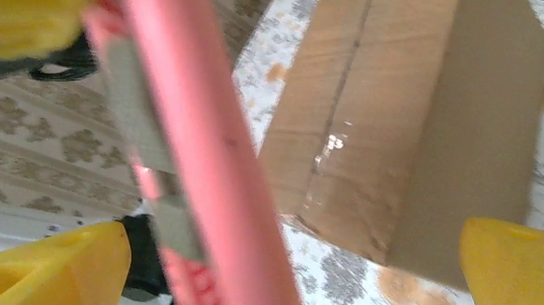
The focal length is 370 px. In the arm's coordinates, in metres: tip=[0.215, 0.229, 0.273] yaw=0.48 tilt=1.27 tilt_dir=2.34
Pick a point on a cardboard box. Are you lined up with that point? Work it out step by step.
Cardboard box: at (428, 90)
Going straight down, the gripper lands at: (451, 297)
Offset right in the image ≈ 0.019 m (measured in the arm's xy plane; from this camera angle, the point appears left of the landing spot)
Offset up in the image ≈ 0.099 m
Image right, in the arm's axes = (cos(yaw), sin(yaw)) = (cos(0.48), sin(0.48)) = (0.887, 0.462)
Image up, in the arm's axes = (-sin(yaw), cos(yaw)) = (-0.462, 0.887)
Move = offset right · image right + offset up · image up = 0.019 · (0.887, 0.462) + 0.099 · (-0.462, 0.887) = (-0.029, 0.097) m
New position = tip + move = (0.215, 0.229) + (-0.029, 0.097) = (0.186, 0.326) m
Distance to move = √((-0.029)² + 0.097²) = 0.101 m
Lined up (within 0.02 m)? 0.101 ≥ 0.02, so no
